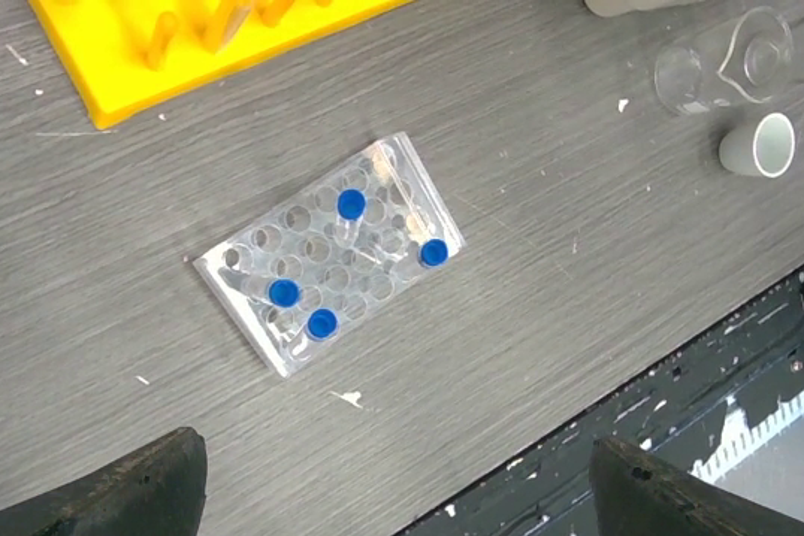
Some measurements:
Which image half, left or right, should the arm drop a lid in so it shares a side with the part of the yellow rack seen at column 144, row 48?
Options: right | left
left
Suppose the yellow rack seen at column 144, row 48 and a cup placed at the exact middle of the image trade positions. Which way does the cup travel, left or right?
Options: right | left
left
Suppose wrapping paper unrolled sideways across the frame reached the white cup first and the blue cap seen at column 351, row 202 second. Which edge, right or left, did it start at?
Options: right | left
right
